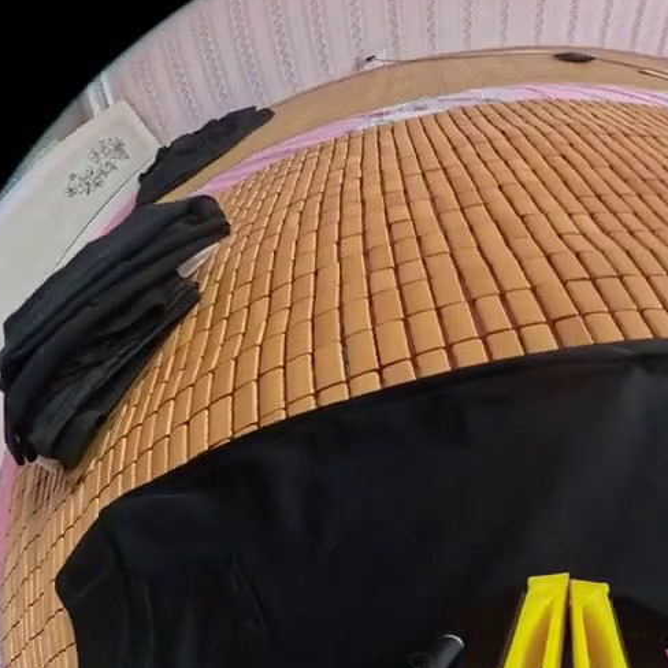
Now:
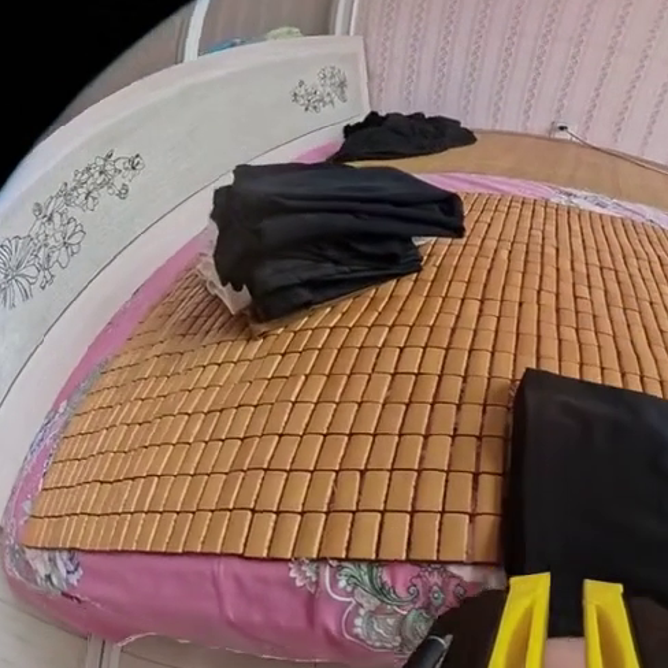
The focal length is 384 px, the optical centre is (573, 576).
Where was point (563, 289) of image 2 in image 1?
[372, 223]
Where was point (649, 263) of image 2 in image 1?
[490, 142]
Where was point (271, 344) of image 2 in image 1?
[89, 486]
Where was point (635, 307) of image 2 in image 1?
[478, 200]
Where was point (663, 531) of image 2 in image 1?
[590, 547]
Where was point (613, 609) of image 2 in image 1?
moved
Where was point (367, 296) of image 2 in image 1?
[155, 368]
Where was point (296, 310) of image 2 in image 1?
[94, 434]
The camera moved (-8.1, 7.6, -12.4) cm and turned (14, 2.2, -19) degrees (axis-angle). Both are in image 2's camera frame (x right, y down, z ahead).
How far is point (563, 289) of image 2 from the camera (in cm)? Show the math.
Match in image 1: (372, 223)
Lens distortion: too large to triangulate
Depth by eye: about 44.6 cm
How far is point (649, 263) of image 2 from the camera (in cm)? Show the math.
Match in image 1: (490, 142)
Lens distortion: too large to triangulate
Depth by eye: about 54.7 cm
